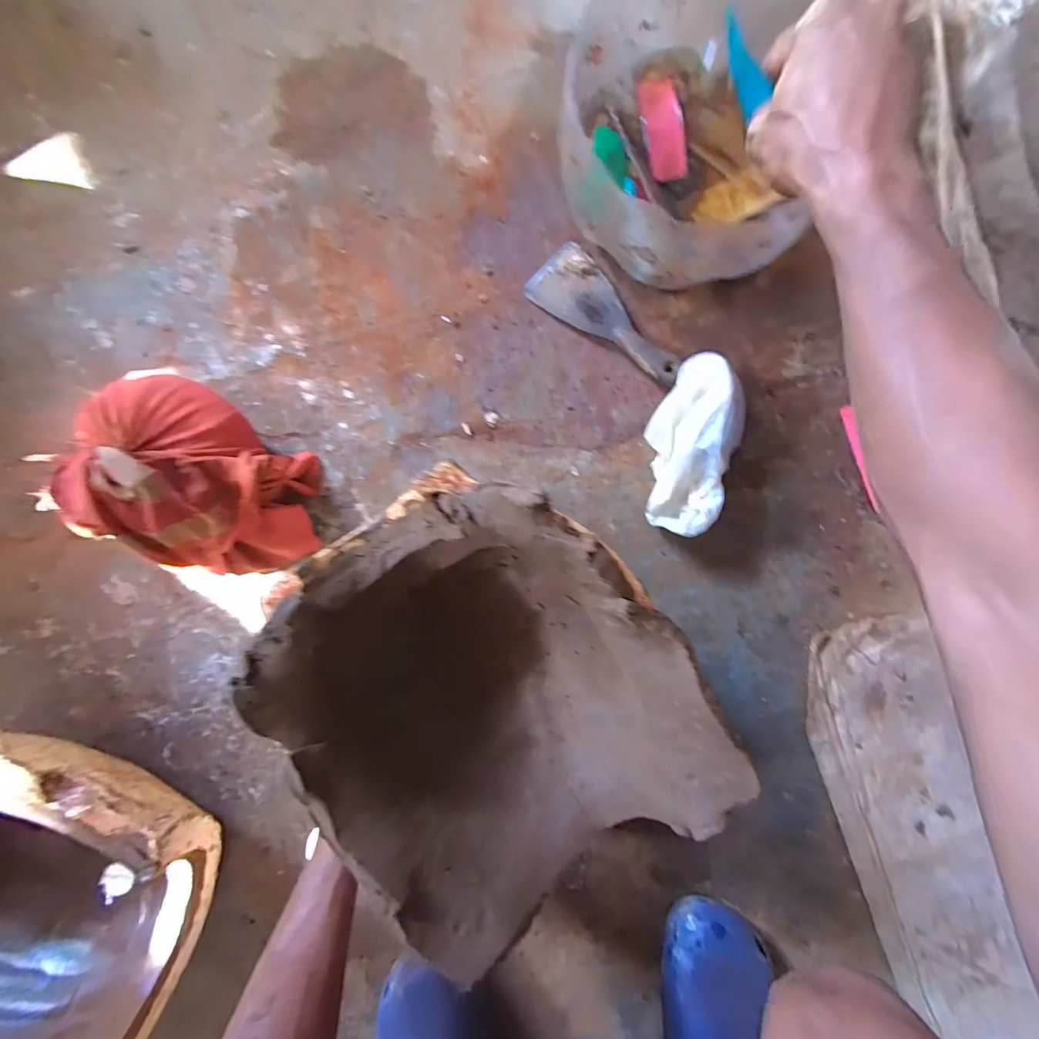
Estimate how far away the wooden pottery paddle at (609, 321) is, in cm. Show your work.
Edges: (545, 261), (670, 387)
Physical size ~ 18.1 cm
Apparent size = sqrt((670 - 545)**2 + (387 - 261)**2) = 177 px
Focal length ~ 460 px
Distance from the camera = focal length * physical size / apparent size = 460 * 18.1 / 177 = 47.0 cm
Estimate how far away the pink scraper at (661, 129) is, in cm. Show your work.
Edges: (653, 75), (673, 181)
Physical size ~ 10.6 cm
Apparent size = sqrt((673 - 653)**2 + (181 - 75)**2) = 108 px
Distance from the camera = focal length * physical size / apparent size = 460 * 10.6 / 108 = 45.1 cm
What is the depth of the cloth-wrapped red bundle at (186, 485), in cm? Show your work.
Edges: (51, 476), (324, 476)
Physical size ~ 26.1 cm
Apparent size = 324 - 51 = 273 px
Distance from the camera = focal length * physical size / apparent size = 460 * 26.1 / 273 = 44.0 cm
